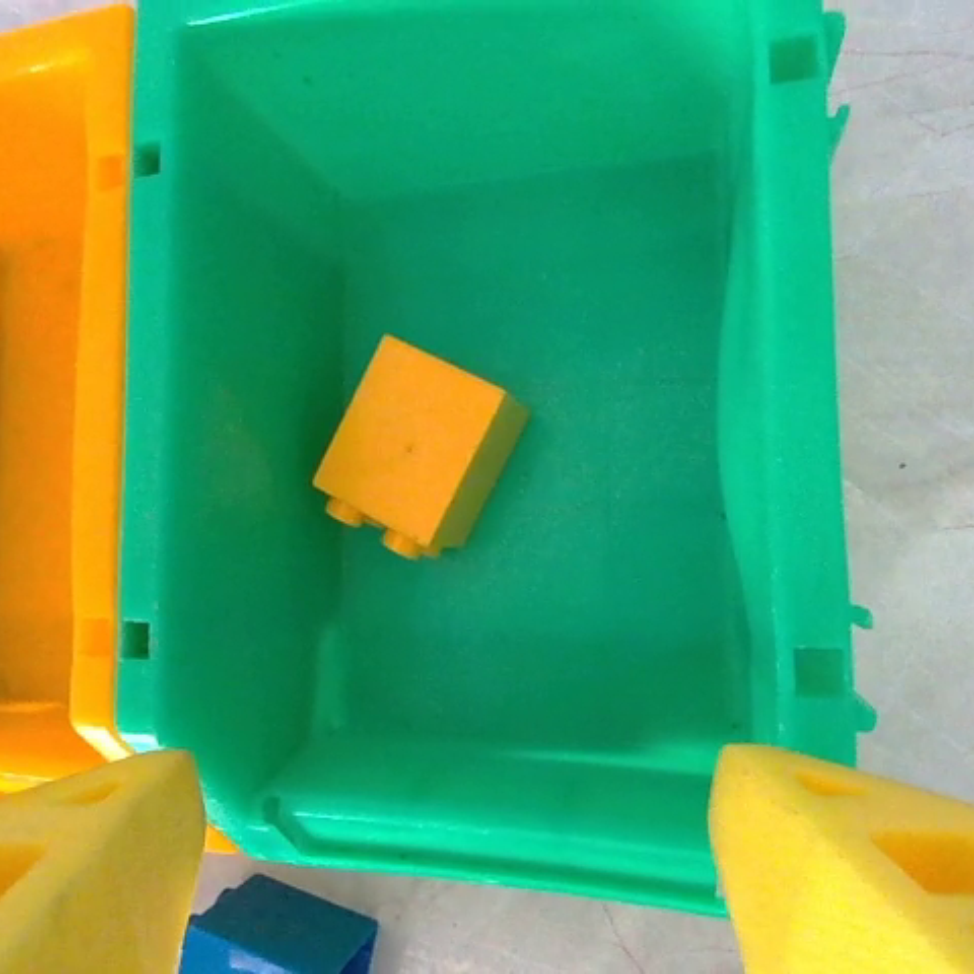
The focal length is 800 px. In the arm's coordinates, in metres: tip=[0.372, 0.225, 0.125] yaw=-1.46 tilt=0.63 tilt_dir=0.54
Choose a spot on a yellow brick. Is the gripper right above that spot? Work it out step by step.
Yellow brick: at (414, 445)
Spot straight below the gripper: (579, 676)
Offset right in the image ≈ -0.029 m
Offset up in the image ≈ 0.053 m
Image right, in the arm's axes = (cos(yaw), sin(yaw)) = (cos(-1.46), sin(-1.46)) = (0.111, -0.994)
Image up, in the arm's axes = (-sin(yaw), cos(yaw)) = (0.994, 0.111)
Move = offset right * image right + offset up * image up = -0.029 * (0.111, -0.994) + 0.053 * (0.994, 0.111) = (0.049, 0.035) m
Goal = tip + move = (0.372, 0.225) + (0.049, 0.035) = (0.421, 0.260) m
Distance to move = sqrt(0.049^2 + 0.035^2) = 0.060 m
Lined up (within 0.02 m)? 0.060 >= 0.02, so no
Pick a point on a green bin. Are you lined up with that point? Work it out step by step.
Green bin: at (786, 406)
Spot straight below the gripper: (579, 676)
Offset right in the image ≈ 0.042 m
Offset up in the image ≈ 0.048 m
Image right, in the arm's axes = (cos(yaw), sin(yaw)) = (cos(-1.46), sin(-1.46)) = (0.111, -0.994)
Image up, in the arm's axes = (-sin(yaw), cos(yaw)) = (0.994, 0.111)
Move = offset right * image right + offset up * image up = 0.042 * (0.111, -0.994) + 0.048 * (0.994, 0.111) = (0.052, -0.036) m
Goal = tip + move = (0.372, 0.225) + (0.052, -0.036) = (0.424, 0.189) m
Distance to move = sqrt(0.052^2 + (-0.036)^2) = 0.063 m
Lined up (within 0.02 m)? 0.063 >= 0.02, so no
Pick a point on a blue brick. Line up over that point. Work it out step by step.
Blue brick: at (279, 932)
Spot straight below the gripper: (579, 676)
Offset right in the image ≈ -0.074 m
Offset up in the image ≈ -0.063 m
Image right, in the arm's axes = (cos(yaw), sin(yaw)) = (cos(-1.46), sin(-1.46)) = (0.111, -0.994)
Image up, in the arm's axes = (-sin(yaw), cos(yaw)) = (0.994, 0.111)
Move = offset right * image right + offset up * image up = -0.074 * (0.111, -0.994) + (-0.063) * (0.994, 0.111) = (-0.071, 0.067) m
Goal = tip + move = (0.372, 0.225) + (-0.071, 0.067) = (0.301, 0.292) m
Distance to move = sqrt((-0.071)^2 + 0.067^2) = 0.098 m
Lined up before the move (within 0.02 m)? 0.098 >= 0.02, so no
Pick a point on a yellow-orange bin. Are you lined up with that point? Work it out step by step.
Yellow-orange bin: at (47, 406)
Spot straight below the gripper: (579, 676)
Offset right in the image ≈ -0.160 m
Offset up in the image ≈ 0.078 m
Image right, in the arm's axes = (cos(yaw), sin(yaw)) = (cos(-1.46), sin(-1.46)) = (0.111, -0.994)
Image up, in the arm's axes = (-sin(yaw), cos(yaw)) = (0.994, 0.111)
Move = offset right * image right + offset up * image up = -0.160 * (0.111, -0.994) + 0.078 * (0.994, 0.111) = (0.060, 0.168) m
Goal = tip + move = (0.372, 0.225) + (0.060, 0.168) = (0.432, 0.393) m
Distance to move = sqrt(0.060^2 + 0.168^2) = 0.178 m
Lined up (within 0.02 m)? 0.178 >= 0.02, so no
